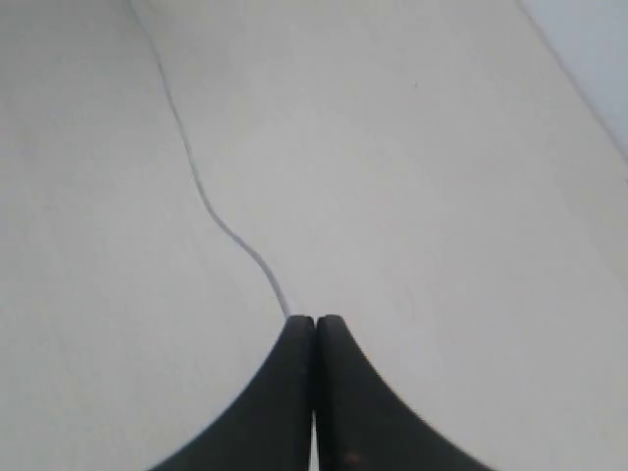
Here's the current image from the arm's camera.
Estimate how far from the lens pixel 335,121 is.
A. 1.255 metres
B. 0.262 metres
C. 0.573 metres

B

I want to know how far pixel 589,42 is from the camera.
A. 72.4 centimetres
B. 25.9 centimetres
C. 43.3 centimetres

B

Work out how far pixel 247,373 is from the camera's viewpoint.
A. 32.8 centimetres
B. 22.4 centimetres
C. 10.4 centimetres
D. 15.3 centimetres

B

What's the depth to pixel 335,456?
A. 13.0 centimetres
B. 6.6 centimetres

B

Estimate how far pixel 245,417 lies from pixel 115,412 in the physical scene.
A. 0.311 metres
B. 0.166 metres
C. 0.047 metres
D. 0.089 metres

B

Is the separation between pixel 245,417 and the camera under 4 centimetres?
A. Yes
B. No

B

